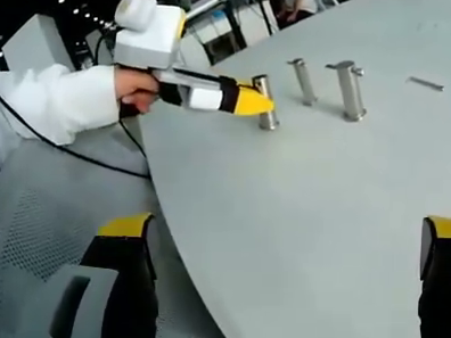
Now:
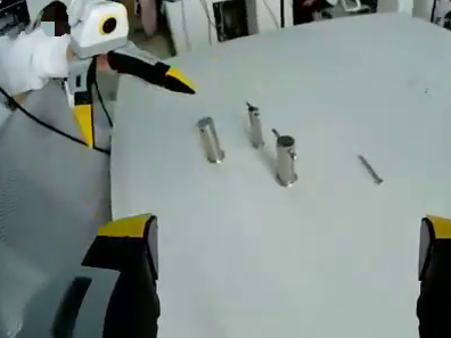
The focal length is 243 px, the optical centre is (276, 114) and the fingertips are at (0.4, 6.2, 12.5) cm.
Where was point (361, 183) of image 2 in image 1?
[424, 95]
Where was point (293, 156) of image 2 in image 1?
[359, 74]
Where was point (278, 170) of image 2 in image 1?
[344, 108]
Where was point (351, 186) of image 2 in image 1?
[417, 99]
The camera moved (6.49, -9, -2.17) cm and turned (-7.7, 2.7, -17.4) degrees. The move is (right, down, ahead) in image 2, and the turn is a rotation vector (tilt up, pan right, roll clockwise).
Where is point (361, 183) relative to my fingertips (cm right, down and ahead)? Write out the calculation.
Match in image 1: (424, 95)
Lens distortion: noticeable, but triangulation still works here
Corrected for the turn = (424, 95) rotated by (7.7, -2.7, 17.4) degrees = (414, 106)
Parallax in y = 106 − 183 = -77 px
Pixels from centre = 106 − 114 = -8 px
Depth = (focal length × move down − pixels from centre × move ahead) ÷ parallax = (243 × (-9) − (-8) × (-2.17)) ÷ (-77) = (-2187 − 17.36) ÷ (-77) = -2204.36 ÷ (-77) = 28.6 cm
Right of the camera ≈ 10.7 cm
Down from the camera ≈ 8.7 cm
Offset = (right, down, depth) − fingertips = (10.7, 8.7, 28.6) − (0.4, 6.2, 12.5) = (10.3, 2.5, 16.1) cm
Is that point where the fingertips would close? no
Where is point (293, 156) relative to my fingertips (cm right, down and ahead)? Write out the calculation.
Match in image 1: (359, 74)
Lens distortion: small
Corrected for the turn = (359, 74) rotated by (7.7, -2.7, 17.4) degrees = (362, 67)
Parallax in y = 67 − 156 = -89 px
Pixels from centre = 67 − 114 = -47 px
Depth = (focal length × move down − pixels from centre × move ahead) ÷ parallax = (243 × (-9) − (-47) × (-2.17)) ÷ (-89) = (-2187 − 101.99) ÷ (-89) = -2288.99 ÷ (-89) = 25.7 cm
Right of the camera = (x − centre x) × depth ÷ focal length = (293 − 276) × 25.7 ÷ 243 = 1.8 cm
Down from the camera = (y − centre y) × depth ÷ focal length = (156 − 114) × 25.7 ÷ 243 = 4.4 cm
Offset = (right, down, depth) − fingertips = (1.8, 4.4, 25.7) − (0.4, 6.2, 12.5) = (1.4, -1.8, 13.2) cm
Is that point where the fingertips would close? no
